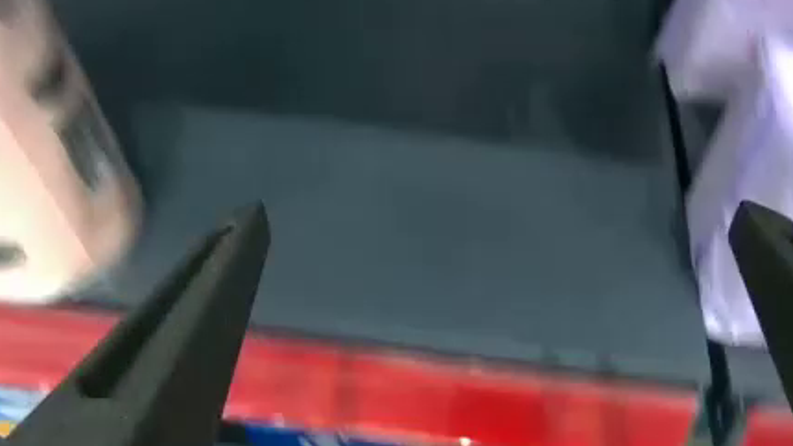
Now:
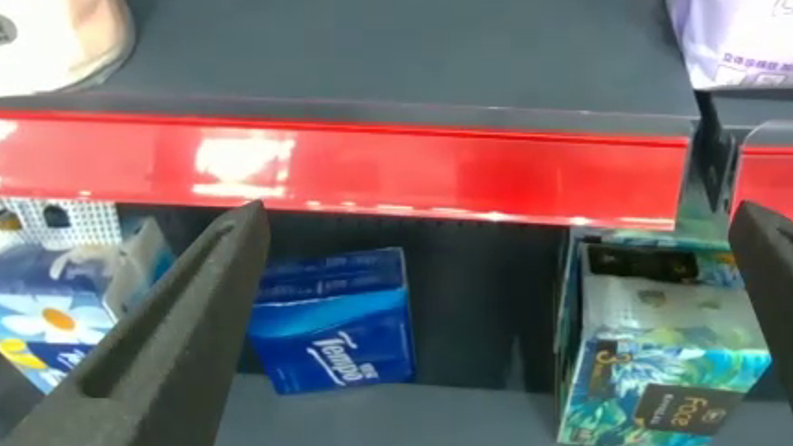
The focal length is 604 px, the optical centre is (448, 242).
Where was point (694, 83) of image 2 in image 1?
[708, 330]
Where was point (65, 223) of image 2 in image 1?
hidden
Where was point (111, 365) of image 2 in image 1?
on the gripper
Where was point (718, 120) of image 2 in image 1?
[729, 377]
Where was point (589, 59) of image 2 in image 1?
[601, 282]
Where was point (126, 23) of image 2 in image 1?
[134, 212]
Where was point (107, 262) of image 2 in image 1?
hidden
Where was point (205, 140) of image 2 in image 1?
hidden
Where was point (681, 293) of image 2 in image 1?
hidden
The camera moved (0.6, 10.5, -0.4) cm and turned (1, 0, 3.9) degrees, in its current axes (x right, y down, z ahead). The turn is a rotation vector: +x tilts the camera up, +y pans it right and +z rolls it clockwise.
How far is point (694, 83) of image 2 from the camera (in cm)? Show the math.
In image 1: (708, 330)
Lens distortion: small
Corrected for the turn = (708, 330) rotated by (-1, 0, -3.9) degrees = (714, 323)
Parallax in y = 323 − 83 = 240 px
Pixels from centre = 323 − 242 = 81 px
Depth = (focal length × move down − pixels from centre × move ahead) ÷ parallax = (604 × 10.5 − 81 × (-0.4)) ÷ 240 = (6342 − (-32.4)) ÷ 240 = 6374.4 ÷ 240 = 26.6 cm
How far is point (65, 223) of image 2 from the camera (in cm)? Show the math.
In image 1: hidden, so can't triangulate
Depth by eye ≈ 48.1 cm
